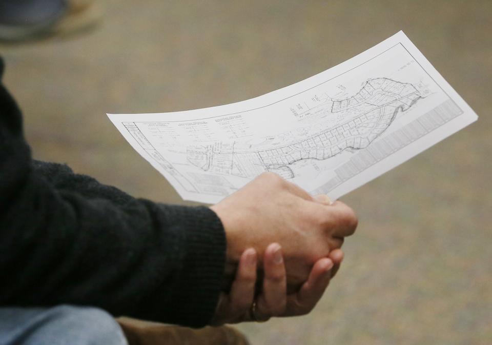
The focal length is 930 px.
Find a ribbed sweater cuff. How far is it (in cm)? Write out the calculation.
Location: (199, 265)
Edges: (196, 326), (202, 206)
Size in the image = sqrt((202 - 196)^2 + (326 - 206)^2) = 120 px
Real size: about 8.9 cm
Distance = focal length * real size / size in the image = 930 * 8.9 / 120 = 69.0 cm
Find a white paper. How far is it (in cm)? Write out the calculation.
Location: (307, 128)
Edges: (143, 157), (461, 98)
Size in the image = sqrt((461 - 143)^2 + (157 - 98)^2) = 323 px
Real size: about 26.4 cm
Distance = focal length * real size / size in the image = 930 * 26.4 / 323 = 76.0 cm
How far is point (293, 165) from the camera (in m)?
0.790
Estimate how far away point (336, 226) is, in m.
0.780
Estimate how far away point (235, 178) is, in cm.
80.8
